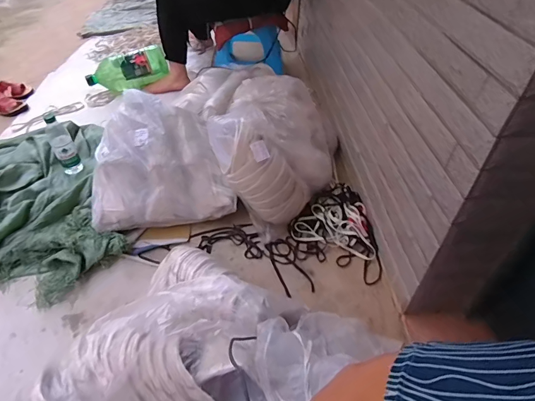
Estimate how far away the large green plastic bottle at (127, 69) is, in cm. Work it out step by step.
Edges: (87, 82), (167, 61)
Real span ≈ 36.7 cm
Span in the image = √((167 − 87)² + (82 − 61)²) = 83 px
Focal length ≈ 360 px
Distance = focal length × real span / span in the image = 360 × 36.7 / 83 = 159.2 cm
